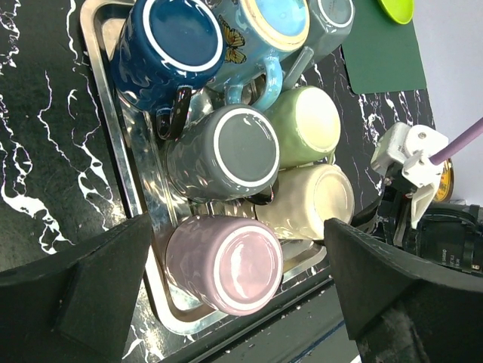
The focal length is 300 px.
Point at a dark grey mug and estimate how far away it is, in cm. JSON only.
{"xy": [225, 158], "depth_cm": 24.7}
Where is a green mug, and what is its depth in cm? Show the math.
Pixel: (304, 119)
Endpoints: (295, 89), (313, 161)
Span in pixels = √((313 - 295)² + (161 - 89)²) = 74 px
Physical span ≈ 7.9 cm
Distance from the camera = focal length · physical span / span in pixels = 300 · 7.9 / 74 = 32.0 cm
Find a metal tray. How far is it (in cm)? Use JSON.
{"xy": [148, 192], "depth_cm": 29.5}
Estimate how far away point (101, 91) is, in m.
0.273
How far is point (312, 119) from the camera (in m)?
0.310
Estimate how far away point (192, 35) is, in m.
0.247
